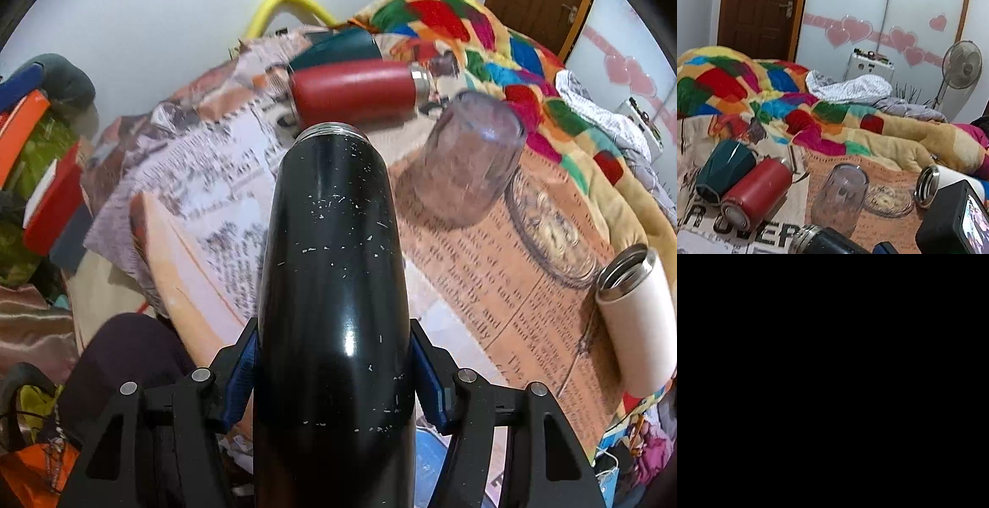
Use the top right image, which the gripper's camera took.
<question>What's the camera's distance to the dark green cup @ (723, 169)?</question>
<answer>approximately 11.8 inches</answer>
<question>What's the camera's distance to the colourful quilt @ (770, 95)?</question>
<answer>approximately 36.8 inches</answer>
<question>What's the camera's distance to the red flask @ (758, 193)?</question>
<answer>approximately 11.4 inches</answer>
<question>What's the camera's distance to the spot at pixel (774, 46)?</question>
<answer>approximately 104.9 inches</answer>
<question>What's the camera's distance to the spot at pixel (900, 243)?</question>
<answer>approximately 13.5 inches</answer>
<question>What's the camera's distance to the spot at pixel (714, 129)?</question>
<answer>approximately 22.1 inches</answer>
